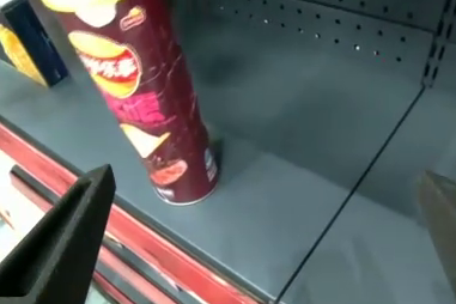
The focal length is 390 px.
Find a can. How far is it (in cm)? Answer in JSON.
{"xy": [110, 7], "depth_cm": 21.3}
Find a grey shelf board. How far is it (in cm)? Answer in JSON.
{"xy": [368, 299], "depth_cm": 30.2}
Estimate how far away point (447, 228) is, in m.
0.104
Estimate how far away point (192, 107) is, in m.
0.299
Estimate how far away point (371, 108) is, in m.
0.417
